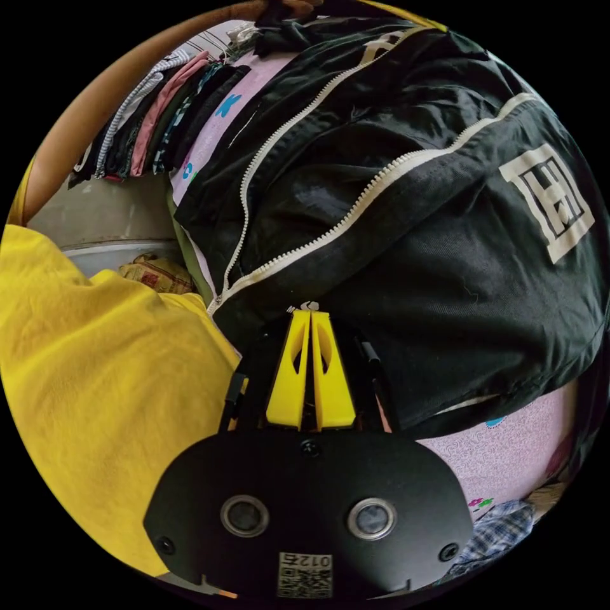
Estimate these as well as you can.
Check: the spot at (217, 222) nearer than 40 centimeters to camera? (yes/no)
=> Yes.
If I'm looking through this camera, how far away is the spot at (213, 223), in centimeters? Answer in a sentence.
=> The camera is separated from the spot at (213, 223) by 25 centimeters.
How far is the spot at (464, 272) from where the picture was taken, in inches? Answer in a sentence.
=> The spot at (464, 272) is at a depth of 4 inches.
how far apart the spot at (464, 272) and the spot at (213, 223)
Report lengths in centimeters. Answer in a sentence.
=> The spot at (464, 272) and the spot at (213, 223) sit about 32 centimeters from each other.
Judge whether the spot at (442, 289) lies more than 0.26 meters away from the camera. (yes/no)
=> No.
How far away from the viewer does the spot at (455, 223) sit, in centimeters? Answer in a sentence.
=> The range from the camera to the spot at (455, 223) is 10 centimeters.
